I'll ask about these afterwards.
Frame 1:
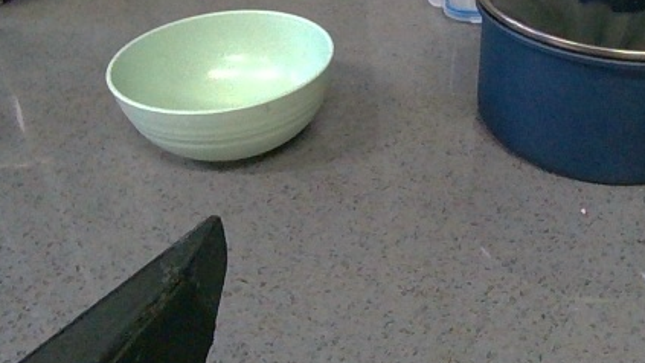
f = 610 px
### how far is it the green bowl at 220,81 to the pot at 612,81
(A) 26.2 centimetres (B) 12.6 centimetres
(A) 26.2 centimetres

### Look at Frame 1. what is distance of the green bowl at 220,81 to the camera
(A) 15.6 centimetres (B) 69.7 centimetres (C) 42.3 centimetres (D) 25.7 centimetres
(C) 42.3 centimetres

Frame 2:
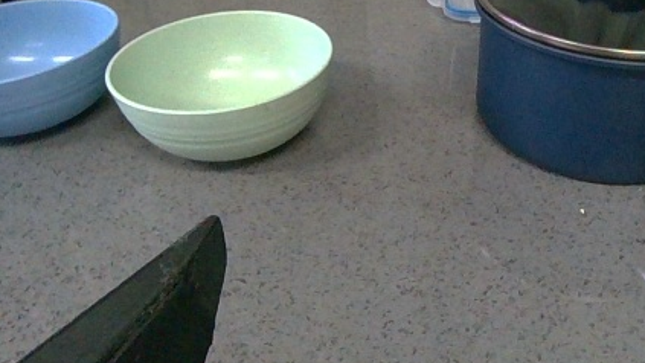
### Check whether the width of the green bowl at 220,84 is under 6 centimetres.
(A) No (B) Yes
(A) No

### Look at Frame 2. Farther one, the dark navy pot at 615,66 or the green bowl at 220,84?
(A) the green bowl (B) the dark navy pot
(A) the green bowl

